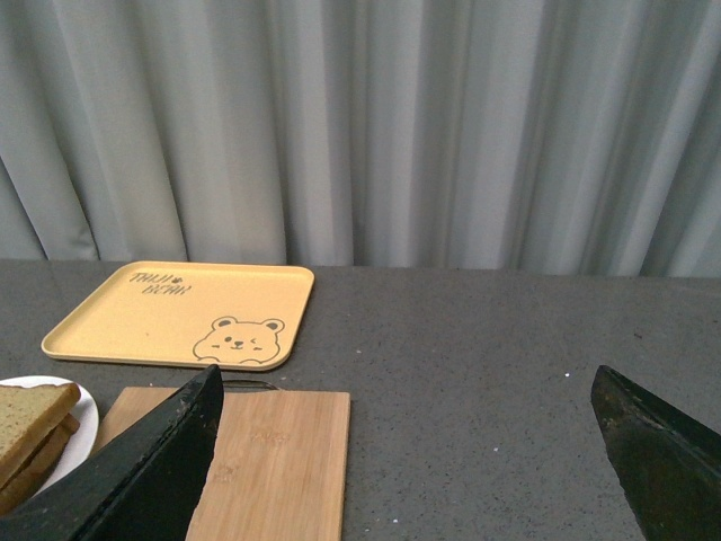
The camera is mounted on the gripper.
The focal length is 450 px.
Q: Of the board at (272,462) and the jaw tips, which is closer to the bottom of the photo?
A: the board at (272,462)
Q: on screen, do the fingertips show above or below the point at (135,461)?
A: above
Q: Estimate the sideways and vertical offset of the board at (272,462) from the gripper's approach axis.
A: 8.7cm left, 27.1cm down
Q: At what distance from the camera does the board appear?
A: approximately 39.5cm
